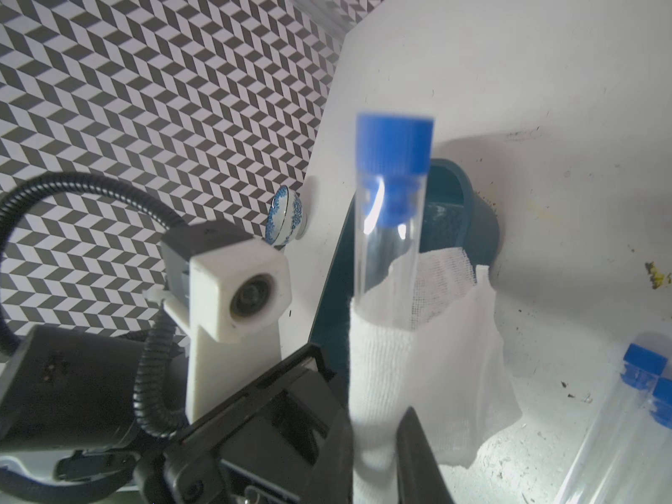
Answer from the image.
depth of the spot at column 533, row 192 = 21.4 centimeters.
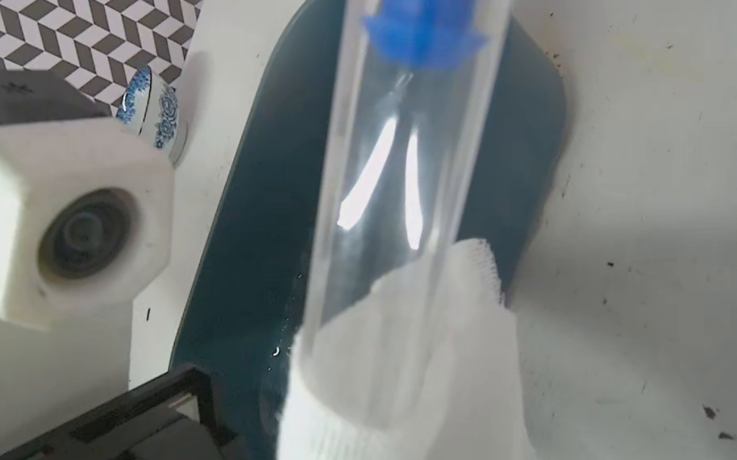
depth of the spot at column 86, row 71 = 58.0 centimeters.
